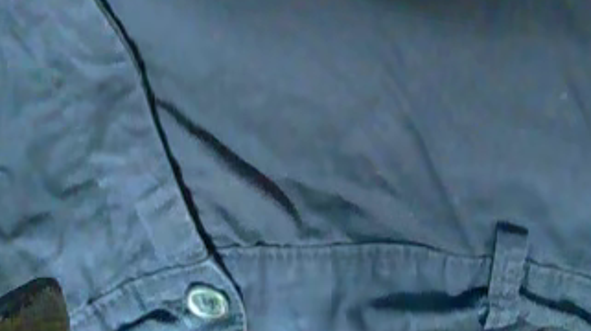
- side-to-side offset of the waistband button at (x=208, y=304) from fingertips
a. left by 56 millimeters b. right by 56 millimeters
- a
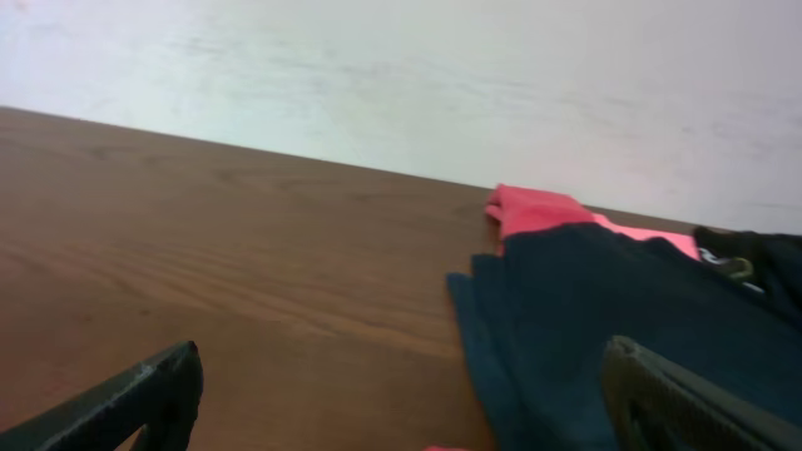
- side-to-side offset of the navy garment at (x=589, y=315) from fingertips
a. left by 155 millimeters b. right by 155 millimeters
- b
